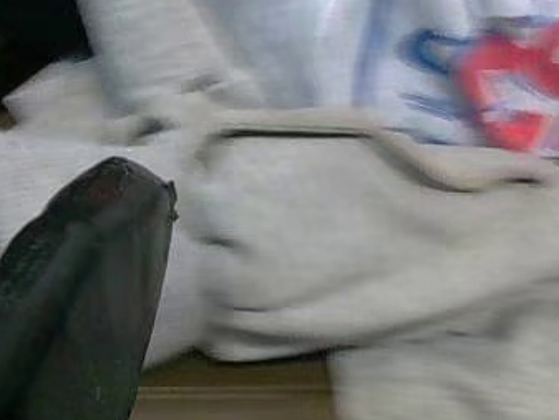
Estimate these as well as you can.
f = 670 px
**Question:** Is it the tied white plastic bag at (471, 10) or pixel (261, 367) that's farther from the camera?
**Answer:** the tied white plastic bag at (471, 10)

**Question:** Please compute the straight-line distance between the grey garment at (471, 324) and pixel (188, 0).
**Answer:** 15.6 centimetres

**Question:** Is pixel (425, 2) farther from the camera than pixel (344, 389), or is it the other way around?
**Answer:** pixel (425, 2)

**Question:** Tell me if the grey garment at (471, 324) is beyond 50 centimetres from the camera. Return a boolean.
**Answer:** false

